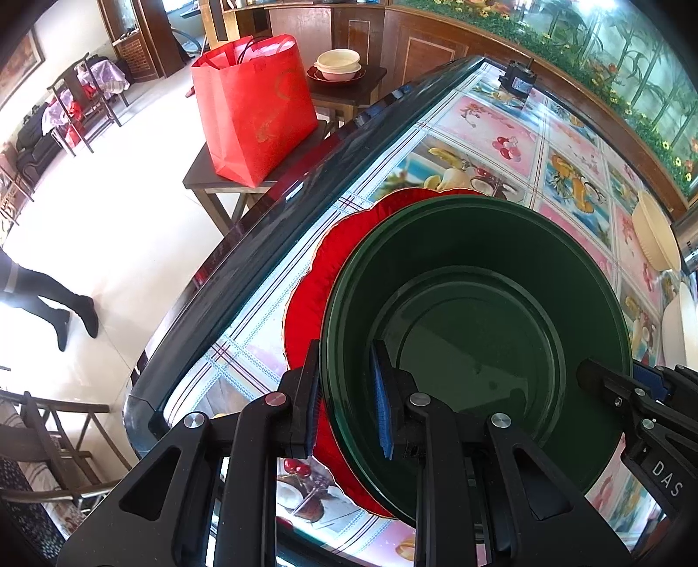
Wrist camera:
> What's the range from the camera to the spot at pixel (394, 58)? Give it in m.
0.958 m
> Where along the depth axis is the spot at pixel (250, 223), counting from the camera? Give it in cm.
20.5 cm
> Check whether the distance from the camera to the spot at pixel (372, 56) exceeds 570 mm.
yes
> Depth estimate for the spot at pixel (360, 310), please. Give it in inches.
4.7 in
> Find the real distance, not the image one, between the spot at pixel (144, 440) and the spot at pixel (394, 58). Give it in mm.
1533 mm
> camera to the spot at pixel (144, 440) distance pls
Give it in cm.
12.8 cm
